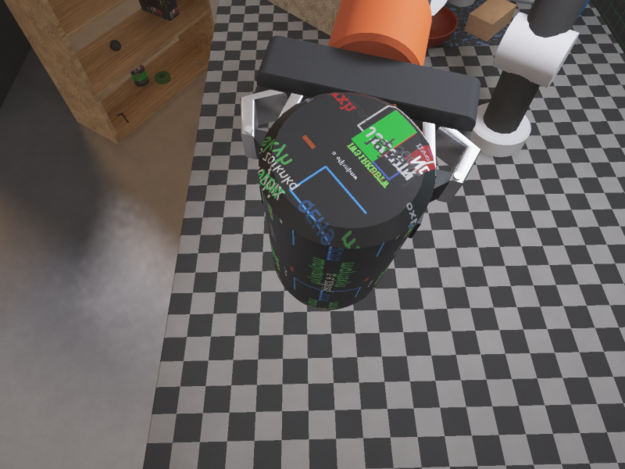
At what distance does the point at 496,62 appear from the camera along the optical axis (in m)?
0.611

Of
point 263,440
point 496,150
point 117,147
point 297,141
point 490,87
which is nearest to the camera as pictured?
point 297,141

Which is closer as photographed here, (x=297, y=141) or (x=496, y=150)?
(x=297, y=141)

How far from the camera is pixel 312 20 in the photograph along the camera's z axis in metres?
0.900

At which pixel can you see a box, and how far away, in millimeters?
(490, 19), 854 millimeters

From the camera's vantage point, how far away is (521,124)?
2.321 ft

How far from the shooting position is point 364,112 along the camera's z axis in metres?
0.186

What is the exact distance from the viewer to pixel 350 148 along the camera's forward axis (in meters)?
0.179

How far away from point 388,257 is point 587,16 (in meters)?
1.008

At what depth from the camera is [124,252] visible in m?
1.594

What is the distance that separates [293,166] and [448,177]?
10.7 centimetres

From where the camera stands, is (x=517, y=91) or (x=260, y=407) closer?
(x=260, y=407)

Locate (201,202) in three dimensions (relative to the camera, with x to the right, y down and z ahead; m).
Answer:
(-0.167, -0.049, 0.673)

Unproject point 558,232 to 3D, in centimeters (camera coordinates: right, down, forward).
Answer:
(35.4, -0.3, 64.0)

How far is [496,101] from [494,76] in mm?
194

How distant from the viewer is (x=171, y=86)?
204.5 centimetres

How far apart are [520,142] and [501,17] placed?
0.322m

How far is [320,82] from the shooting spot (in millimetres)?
256
